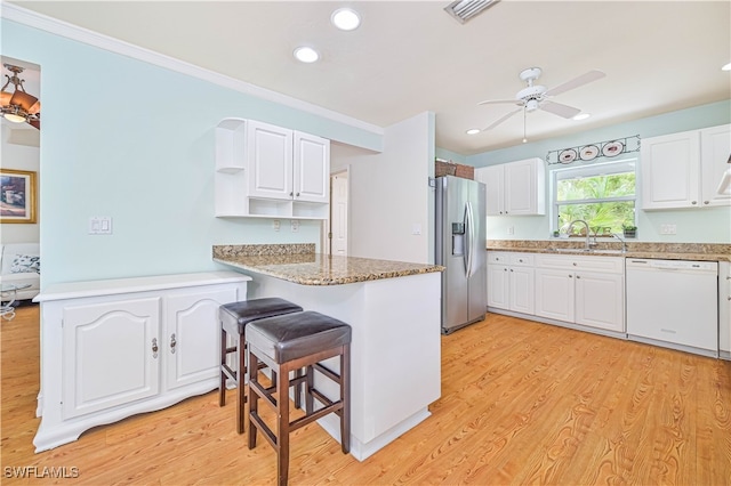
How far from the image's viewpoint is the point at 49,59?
188 cm

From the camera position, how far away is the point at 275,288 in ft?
7.34

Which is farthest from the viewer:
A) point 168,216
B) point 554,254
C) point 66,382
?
point 554,254

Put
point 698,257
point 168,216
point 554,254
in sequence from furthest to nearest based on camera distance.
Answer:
point 554,254
point 698,257
point 168,216

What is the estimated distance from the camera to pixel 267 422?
1838 millimetres

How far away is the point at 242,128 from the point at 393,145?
73.4 inches

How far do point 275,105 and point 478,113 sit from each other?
2.14 m

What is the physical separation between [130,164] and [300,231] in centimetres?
143

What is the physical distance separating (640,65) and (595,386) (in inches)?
98.6

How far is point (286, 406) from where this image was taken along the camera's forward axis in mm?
1333

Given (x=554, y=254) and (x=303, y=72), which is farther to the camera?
(x=554, y=254)

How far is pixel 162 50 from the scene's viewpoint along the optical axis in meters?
2.16

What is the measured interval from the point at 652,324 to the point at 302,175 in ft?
12.0

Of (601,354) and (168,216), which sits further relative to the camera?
(601,354)

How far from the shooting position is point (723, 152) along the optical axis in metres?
2.82

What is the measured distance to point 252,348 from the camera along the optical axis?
1550 millimetres

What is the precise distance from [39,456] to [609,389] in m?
3.44

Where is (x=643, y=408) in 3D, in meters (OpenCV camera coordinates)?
(1.77, 1.06, 1.94)

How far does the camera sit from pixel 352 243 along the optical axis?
434 cm

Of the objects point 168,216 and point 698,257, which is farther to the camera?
point 698,257

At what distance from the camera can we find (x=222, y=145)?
2.47m

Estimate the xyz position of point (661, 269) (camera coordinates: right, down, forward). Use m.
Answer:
(2.86, 0.26, 2.93)

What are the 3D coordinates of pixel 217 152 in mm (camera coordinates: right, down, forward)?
(-1199, -736, 2463)
